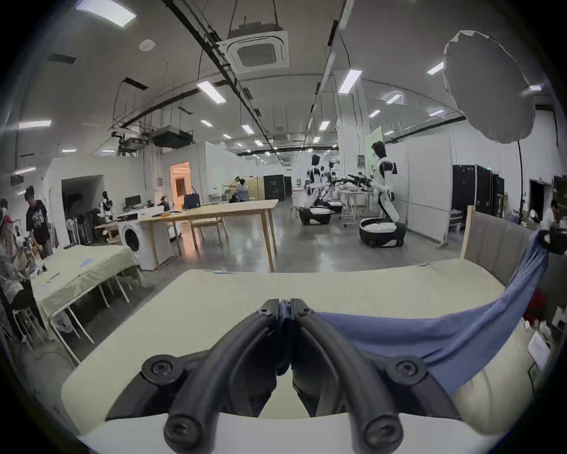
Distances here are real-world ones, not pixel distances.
(1) Any idea how far the point at [246, 307] is from the point at [192, 178]? No need to be exact.
Solution: 7.0 metres
(2) Give me the range from the camera to the point at [425, 177]. No need to be exact.
Solution: 2.1 metres
(3) How much more remote from the camera is the point at [351, 138] than the point at [246, 307]? No need to be exact.
Solution: 4.2 metres
